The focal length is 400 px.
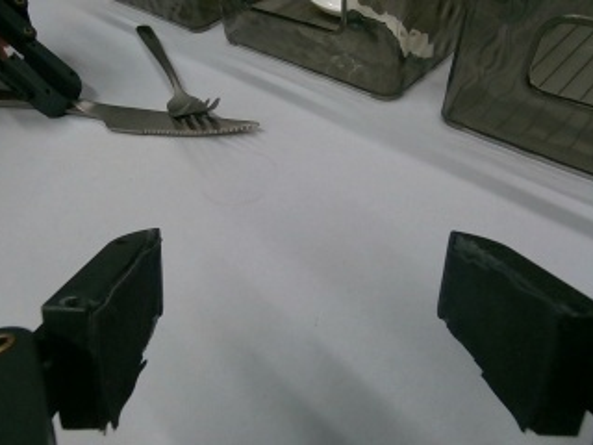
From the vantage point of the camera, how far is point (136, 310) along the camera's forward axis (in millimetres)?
78

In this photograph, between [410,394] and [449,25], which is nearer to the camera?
[410,394]

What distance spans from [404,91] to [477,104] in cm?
4.8

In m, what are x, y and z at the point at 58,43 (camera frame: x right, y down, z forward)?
(-0.206, -0.155, 0.330)

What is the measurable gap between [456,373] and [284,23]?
21.2cm

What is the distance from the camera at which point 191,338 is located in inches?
5.87

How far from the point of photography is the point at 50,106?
244 millimetres

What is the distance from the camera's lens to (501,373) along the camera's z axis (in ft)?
0.27

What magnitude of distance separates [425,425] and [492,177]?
11.4 cm

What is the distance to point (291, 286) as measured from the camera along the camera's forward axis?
0.525 ft

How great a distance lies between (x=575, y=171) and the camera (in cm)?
18.6

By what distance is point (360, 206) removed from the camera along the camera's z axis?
0.18 metres

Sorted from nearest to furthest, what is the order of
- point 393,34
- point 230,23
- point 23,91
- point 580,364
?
1. point 580,364
2. point 393,34
3. point 23,91
4. point 230,23

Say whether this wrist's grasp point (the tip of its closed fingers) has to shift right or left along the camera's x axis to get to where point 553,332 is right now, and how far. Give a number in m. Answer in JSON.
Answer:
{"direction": "right", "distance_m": 0.043}

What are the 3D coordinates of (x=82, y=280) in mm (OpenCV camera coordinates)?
(-38, 10, 69)

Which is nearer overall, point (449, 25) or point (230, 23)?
point (449, 25)

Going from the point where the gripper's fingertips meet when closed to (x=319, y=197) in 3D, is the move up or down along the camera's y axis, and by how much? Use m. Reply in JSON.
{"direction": "up", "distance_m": 0.020}

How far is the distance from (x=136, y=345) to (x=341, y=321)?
3.42 inches

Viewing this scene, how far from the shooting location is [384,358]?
14.0 centimetres

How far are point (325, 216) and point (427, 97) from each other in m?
0.10

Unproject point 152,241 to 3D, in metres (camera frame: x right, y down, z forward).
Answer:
(-0.033, 0.004, 0.089)

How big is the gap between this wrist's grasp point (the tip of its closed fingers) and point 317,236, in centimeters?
6.3

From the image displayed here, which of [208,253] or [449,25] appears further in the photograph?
[449,25]

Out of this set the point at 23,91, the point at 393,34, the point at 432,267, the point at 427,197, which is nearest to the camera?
the point at 432,267

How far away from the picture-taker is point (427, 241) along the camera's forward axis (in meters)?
0.17

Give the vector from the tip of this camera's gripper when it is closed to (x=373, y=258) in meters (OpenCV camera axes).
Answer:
(0.032, 0.006, 0.053)

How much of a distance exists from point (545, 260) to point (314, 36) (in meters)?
0.17
